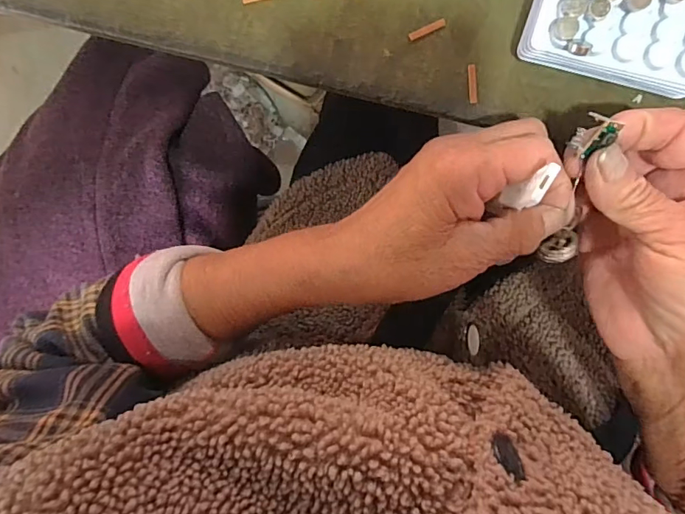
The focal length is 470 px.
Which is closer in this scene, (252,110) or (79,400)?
(79,400)

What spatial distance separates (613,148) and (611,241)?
0.061 meters

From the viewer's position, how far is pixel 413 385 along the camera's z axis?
0.655ft

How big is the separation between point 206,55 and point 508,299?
272 mm

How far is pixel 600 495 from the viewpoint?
17.3 cm

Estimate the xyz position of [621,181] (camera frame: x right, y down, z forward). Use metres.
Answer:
(0.127, -0.035, 0.212)

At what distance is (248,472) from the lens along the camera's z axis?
0.581ft

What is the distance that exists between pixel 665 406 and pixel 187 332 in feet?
0.828

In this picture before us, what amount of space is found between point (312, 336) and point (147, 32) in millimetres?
230

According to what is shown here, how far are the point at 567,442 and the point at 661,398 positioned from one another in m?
0.065

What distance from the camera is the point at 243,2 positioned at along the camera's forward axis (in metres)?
0.287

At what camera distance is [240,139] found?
54.7cm

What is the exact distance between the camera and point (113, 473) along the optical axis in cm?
16.5

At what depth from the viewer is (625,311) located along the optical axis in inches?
9.06

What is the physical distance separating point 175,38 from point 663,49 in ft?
0.913

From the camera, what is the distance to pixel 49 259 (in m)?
0.487

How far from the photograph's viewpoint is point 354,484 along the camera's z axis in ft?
0.561

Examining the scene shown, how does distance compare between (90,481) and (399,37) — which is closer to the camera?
(90,481)

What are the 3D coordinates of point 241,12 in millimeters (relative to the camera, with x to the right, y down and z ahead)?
(-63, -152, 290)

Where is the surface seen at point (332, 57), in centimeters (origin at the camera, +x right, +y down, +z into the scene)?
(-0.6, -12.2, 28.5)

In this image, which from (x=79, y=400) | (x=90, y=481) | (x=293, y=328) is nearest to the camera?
(x=90, y=481)

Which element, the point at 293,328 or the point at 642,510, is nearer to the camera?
the point at 642,510

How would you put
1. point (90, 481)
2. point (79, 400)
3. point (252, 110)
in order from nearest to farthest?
point (90, 481) → point (79, 400) → point (252, 110)
